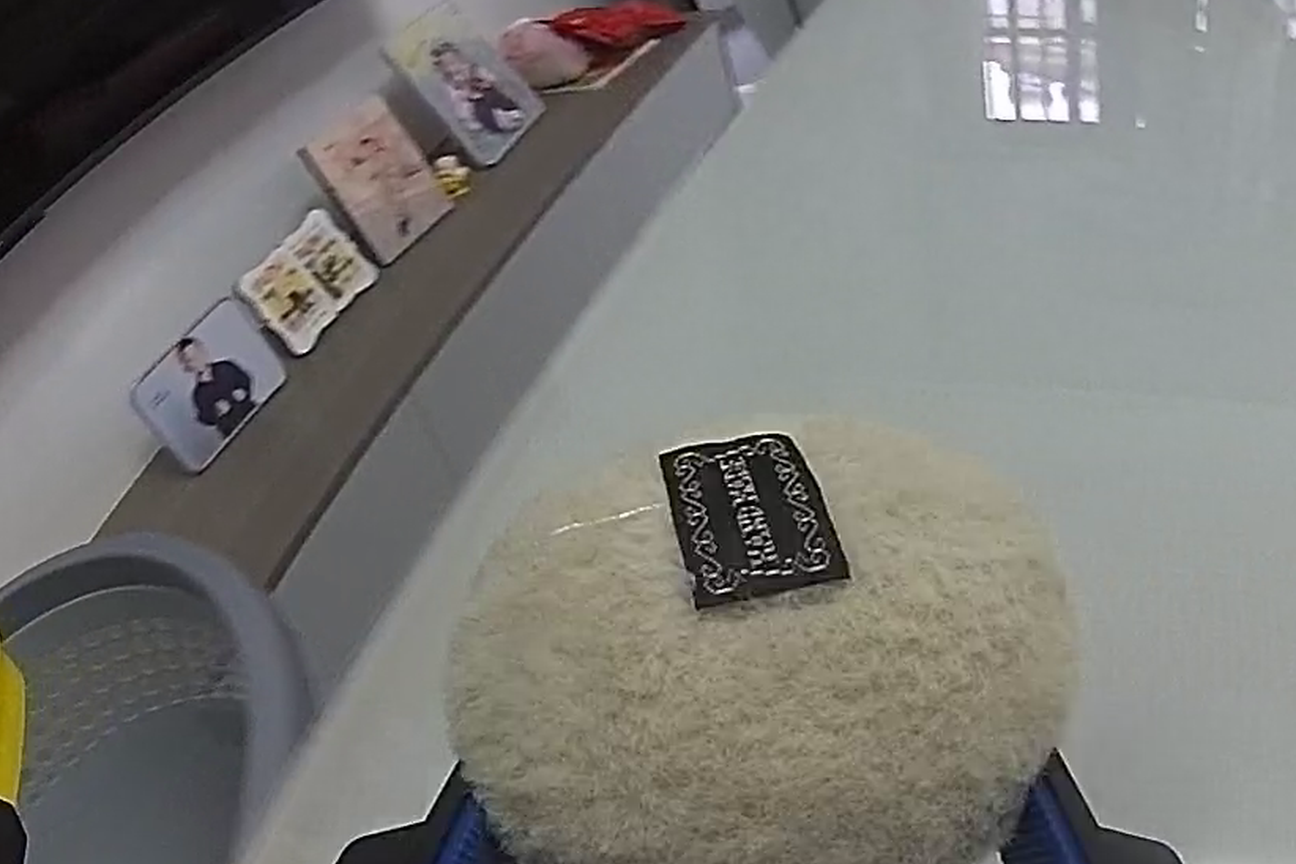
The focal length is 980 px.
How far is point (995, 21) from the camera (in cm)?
45.3
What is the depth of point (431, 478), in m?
1.001
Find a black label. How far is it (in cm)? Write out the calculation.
Location: (760, 525)
Endpoints: (676, 534), (823, 499)
Apparent span = √((823 - 676)² + (534 - 499)²) = 151 px
Actual span ≈ 1.6 cm
Depth = focal length × actual span / apparent span = 980 × 1.6 / 151 = 10.4 cm
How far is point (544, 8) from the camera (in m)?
1.555
